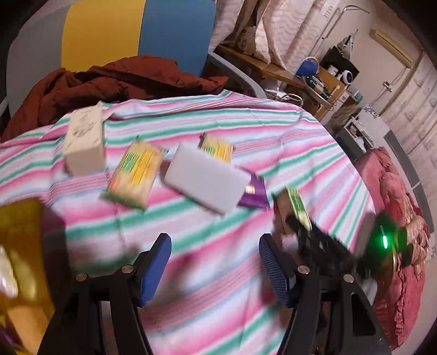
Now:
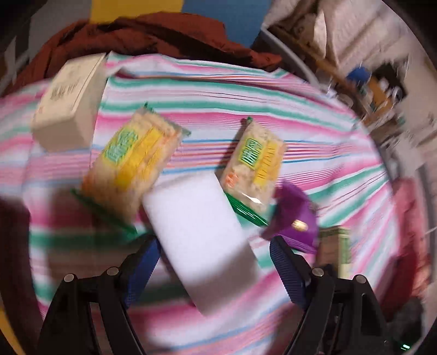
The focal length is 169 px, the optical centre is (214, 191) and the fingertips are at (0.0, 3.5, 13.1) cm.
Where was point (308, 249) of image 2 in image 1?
[265, 206]
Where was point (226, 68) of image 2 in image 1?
[183, 100]
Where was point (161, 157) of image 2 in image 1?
[155, 166]
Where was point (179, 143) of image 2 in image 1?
[162, 157]
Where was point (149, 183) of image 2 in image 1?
[151, 182]
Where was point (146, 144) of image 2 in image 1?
[145, 159]
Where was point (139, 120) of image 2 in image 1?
[136, 146]
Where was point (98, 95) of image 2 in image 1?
[102, 133]
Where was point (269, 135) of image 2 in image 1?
[219, 142]
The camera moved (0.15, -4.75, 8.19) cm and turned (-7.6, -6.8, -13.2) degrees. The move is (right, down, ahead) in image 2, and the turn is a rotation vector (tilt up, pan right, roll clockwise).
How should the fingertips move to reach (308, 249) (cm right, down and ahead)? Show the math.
Same point in image 1: (265, 206)
Lens distortion: too large to triangulate
Estimated depth ~ 14.3 cm
Right of the camera ~ 9.4 cm
Down from the camera ~ 5.8 cm
Offset = (right, down, depth) - fingertips = (9.4, 5.8, 14.3) - (0.0, 3.5, 13.1) = (9.4, 2.3, 1.2) cm
Between the fingers? no
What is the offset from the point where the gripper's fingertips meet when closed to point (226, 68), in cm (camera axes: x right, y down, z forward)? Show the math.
Same point in image 1: (183, 100)
Lens distortion: too large to triangulate
Estimated depth ~ 21.7 cm
Right of the camera ~ 1.8 cm
Down from the camera ~ -19.6 cm
Offset = (right, down, depth) - fingertips = (1.8, -19.6, 21.7) - (0.0, 3.5, 13.1) = (1.8, -23.1, 8.6) cm
Between the fingers? no
